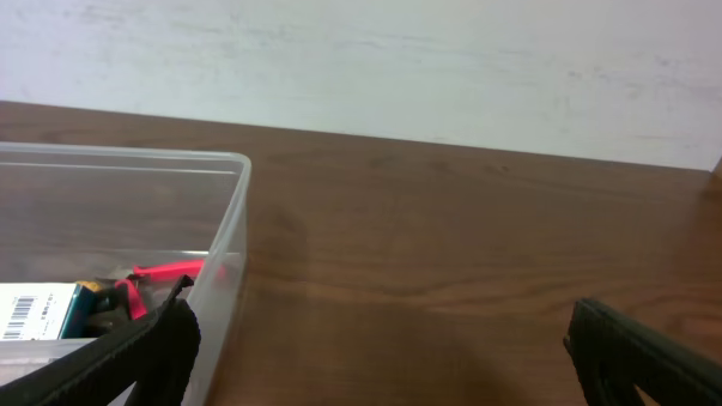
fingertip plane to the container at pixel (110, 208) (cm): 22.6
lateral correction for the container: left
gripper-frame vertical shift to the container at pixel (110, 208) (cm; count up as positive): -8.5
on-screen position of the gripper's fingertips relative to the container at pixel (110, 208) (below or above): below
